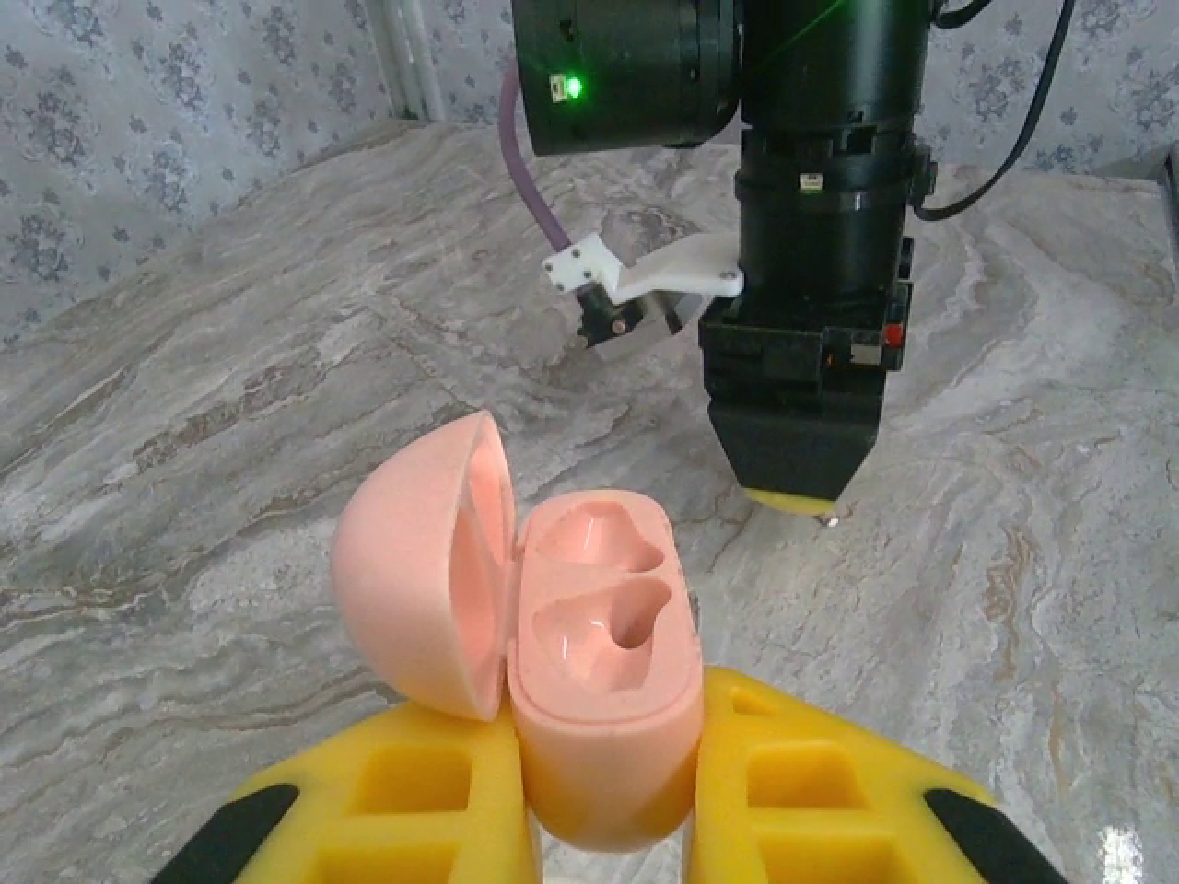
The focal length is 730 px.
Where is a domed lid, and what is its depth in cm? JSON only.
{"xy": [424, 544], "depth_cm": 6.8}
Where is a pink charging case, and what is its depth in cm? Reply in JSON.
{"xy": [566, 612], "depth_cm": 7.9}
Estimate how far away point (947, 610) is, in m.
0.283
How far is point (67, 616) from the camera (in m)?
0.318
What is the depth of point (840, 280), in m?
0.245
